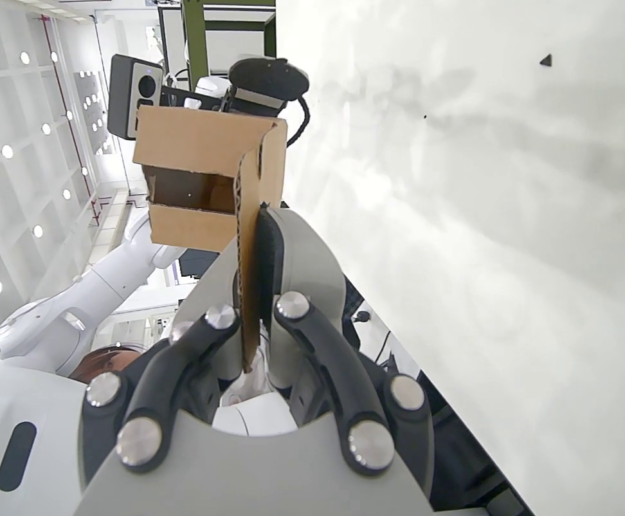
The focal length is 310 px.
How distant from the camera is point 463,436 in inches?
26.83

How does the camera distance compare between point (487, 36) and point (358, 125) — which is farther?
point (358, 125)

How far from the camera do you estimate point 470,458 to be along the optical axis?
2.146 feet

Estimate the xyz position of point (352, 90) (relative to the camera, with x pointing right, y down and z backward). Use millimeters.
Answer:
(52, -217, -383)

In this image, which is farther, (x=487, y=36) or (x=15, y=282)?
(x=15, y=282)

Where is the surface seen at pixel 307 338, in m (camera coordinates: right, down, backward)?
(-0.001, 0.019, -0.076)

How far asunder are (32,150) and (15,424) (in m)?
6.29

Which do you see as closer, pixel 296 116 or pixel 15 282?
pixel 296 116

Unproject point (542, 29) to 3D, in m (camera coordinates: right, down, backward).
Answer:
(0.143, -0.140, -0.180)

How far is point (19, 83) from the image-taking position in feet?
13.16

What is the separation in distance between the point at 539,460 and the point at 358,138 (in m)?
0.36

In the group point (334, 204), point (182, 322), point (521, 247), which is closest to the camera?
point (182, 322)

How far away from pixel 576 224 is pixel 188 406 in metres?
0.23

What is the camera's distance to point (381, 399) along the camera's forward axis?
0.242 ft

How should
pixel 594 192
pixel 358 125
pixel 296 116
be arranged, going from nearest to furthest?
1. pixel 594 192
2. pixel 358 125
3. pixel 296 116

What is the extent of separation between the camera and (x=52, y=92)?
15.763ft

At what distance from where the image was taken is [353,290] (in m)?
0.83

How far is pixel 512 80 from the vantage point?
0.21 meters

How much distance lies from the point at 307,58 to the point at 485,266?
41.8cm

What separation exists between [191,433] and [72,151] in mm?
7508

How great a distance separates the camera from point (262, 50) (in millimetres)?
1095

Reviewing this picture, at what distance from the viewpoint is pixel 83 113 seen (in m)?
5.25

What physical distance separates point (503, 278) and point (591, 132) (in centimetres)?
11.7
